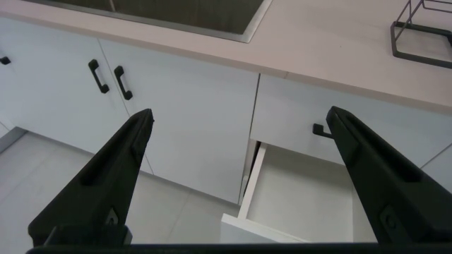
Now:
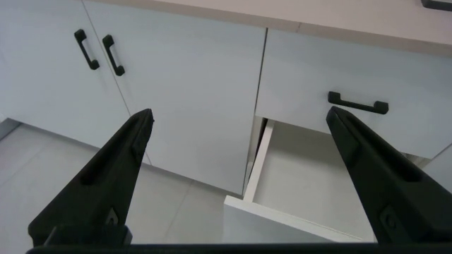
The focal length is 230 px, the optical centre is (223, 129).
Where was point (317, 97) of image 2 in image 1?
[303, 127]
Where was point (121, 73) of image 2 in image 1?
[129, 97]
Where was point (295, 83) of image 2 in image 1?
[285, 115]
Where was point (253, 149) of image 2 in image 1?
[249, 165]
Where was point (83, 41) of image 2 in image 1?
[96, 70]
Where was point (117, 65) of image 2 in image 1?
[126, 90]
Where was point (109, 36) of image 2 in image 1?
[120, 67]
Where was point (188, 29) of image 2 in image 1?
[192, 68]
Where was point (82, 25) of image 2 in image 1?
[95, 56]
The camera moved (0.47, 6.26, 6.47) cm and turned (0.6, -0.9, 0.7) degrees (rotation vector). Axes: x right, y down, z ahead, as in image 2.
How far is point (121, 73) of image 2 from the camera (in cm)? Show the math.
Match in image 1: (129, 97)
Lens distortion: small
Corrected for the turn = (129, 97) rotated by (-0.6, 0.9, -0.7) degrees = (133, 101)
Shift in y = 101 − 73 = 28 px
Pixels from centre = 101 − 129 = -28 px
Depth = (focal length × move down − pixels from centre × move ahead) ÷ shift = (230 × 6.26 − (-28) × 6.47) ÷ 28 = (1439.8 − (-181.16)) ÷ 28 = 1620.96 ÷ 28 = 57.9 cm
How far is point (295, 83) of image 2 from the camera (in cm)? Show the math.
Match in image 1: (285, 115)
Lens distortion: small
Corrected for the turn = (285, 115) rotated by (-0.6, 0.9, -0.7) degrees = (289, 117)
Shift in y = 117 − 83 = 34 px
Pixels from centre = 117 − 129 = -12 px
Depth = (focal length × move down − pixels from centre × move ahead) ÷ shift = (230 × 6.26 − (-12) × 6.47) ÷ 34 = (1439.8 − (-77.64)) ÷ 34 = 1517.44 ÷ 34 = 44.6 cm
